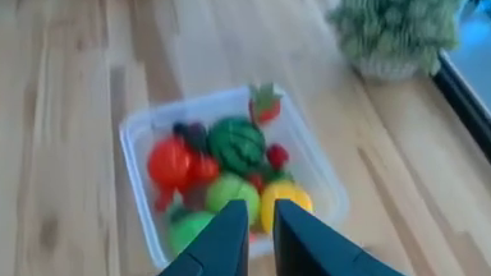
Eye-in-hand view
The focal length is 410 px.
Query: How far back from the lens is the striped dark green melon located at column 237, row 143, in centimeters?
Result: 41.1 cm
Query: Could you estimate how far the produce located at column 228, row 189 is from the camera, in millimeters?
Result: 394 mm
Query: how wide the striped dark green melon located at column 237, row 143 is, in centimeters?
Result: 5.4 cm
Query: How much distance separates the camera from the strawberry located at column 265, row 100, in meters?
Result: 0.429 m
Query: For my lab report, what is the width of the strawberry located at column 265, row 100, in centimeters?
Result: 3.3 cm
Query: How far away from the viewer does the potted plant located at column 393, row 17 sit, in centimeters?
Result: 46.6 cm
